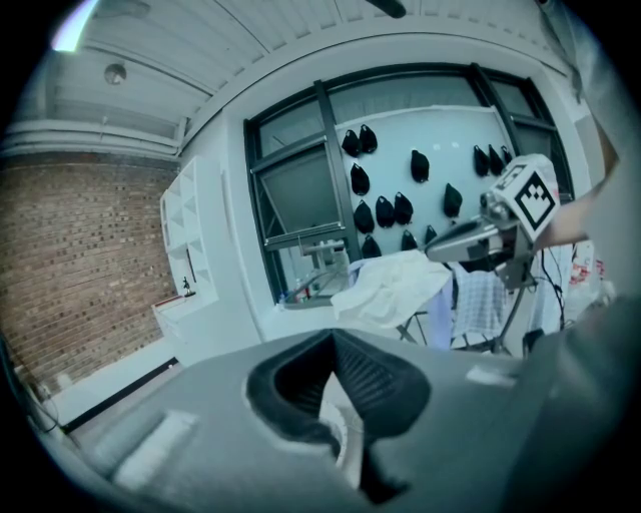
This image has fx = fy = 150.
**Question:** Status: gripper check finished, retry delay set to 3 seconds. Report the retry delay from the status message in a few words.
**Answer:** 3 seconds

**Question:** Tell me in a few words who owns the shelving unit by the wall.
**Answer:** Can't tell from the photo.

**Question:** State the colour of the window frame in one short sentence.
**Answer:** The window frame is black.

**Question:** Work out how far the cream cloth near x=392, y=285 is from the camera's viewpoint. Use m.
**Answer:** That's 0.40 m.

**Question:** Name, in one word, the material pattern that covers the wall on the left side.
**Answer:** Brick

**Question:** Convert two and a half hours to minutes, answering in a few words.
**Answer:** 150 minutes

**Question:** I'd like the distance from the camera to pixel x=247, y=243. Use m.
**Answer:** Its depth is about 1.30 m.

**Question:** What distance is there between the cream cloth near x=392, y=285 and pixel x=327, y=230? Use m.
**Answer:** Just about 0.89 m.

